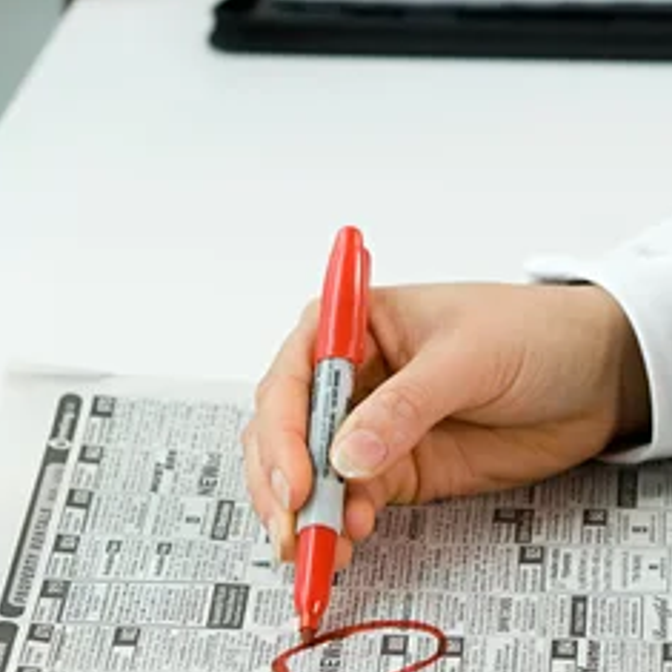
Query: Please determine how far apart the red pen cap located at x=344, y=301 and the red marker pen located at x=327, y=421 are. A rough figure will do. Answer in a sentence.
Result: Between the red pen cap located at x=344, y=301 and the red marker pen located at x=327, y=421, the distance is 5 cm.
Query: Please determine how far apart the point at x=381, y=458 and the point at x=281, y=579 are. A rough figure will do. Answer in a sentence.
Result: Between the point at x=381, y=458 and the point at x=281, y=579, the distance is 5 cm.
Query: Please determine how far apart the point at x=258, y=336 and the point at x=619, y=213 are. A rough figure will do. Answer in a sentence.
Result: Between the point at x=258, y=336 and the point at x=619, y=213, the distance is 15 cm.
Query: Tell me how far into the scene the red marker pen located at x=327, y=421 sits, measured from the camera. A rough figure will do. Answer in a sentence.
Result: Seen from the camera, the red marker pen located at x=327, y=421 lies at a depth of 111 cm.
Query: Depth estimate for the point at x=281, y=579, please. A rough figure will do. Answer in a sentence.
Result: The z-distance from the camera to the point at x=281, y=579 is 110 cm.
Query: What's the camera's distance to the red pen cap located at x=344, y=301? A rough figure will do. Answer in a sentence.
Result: The scene depth at the red pen cap located at x=344, y=301 is 114 cm.
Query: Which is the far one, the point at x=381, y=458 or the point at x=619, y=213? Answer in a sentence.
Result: Looking at the point at x=381, y=458 and the point at x=619, y=213, the one further back is the point at x=619, y=213.
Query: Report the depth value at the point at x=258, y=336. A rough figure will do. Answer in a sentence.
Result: The range from the camera to the point at x=258, y=336 is 124 cm.
